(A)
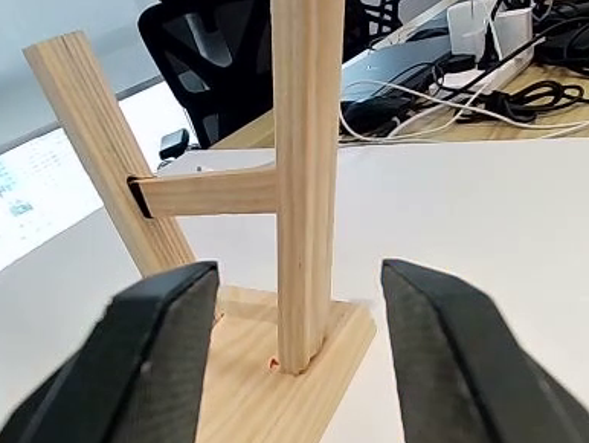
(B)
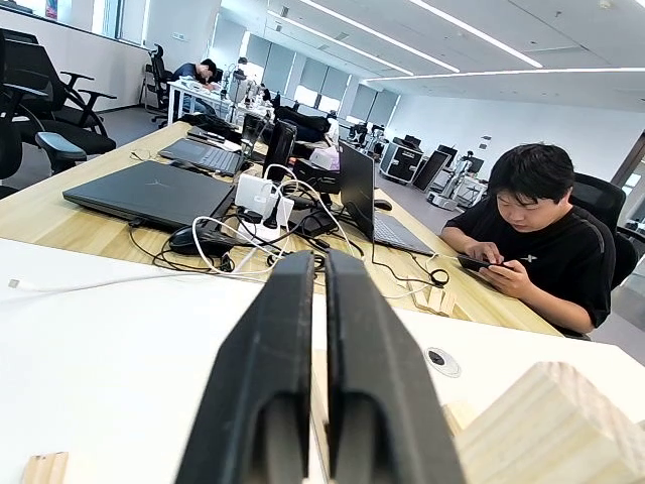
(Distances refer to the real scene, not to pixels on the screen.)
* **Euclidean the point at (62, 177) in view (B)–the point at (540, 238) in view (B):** 121.1cm
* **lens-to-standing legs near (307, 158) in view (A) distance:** 19.7cm
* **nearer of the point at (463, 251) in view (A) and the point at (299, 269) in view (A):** the point at (299, 269) in view (A)
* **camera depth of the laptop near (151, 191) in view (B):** 64.4cm
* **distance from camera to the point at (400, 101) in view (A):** 65.9cm
